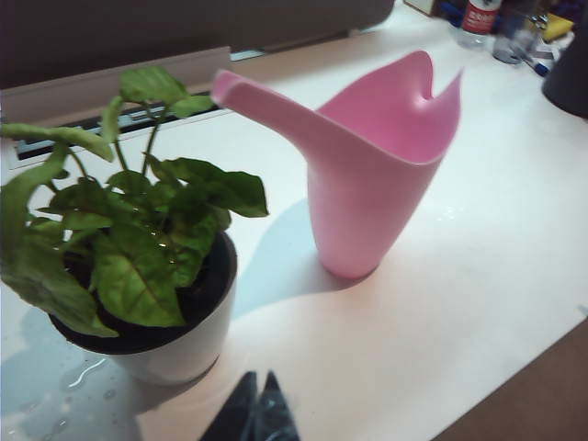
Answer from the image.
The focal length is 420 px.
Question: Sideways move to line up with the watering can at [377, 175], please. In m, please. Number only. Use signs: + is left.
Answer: -0.064

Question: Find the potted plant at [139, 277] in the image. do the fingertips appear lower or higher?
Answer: Lower

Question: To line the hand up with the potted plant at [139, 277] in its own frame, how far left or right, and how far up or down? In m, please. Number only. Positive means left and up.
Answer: (0.078, -0.055)

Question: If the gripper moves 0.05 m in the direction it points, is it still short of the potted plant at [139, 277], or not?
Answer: Yes

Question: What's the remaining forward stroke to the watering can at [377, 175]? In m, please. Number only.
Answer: 0.230

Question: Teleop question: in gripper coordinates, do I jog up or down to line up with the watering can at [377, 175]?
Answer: down

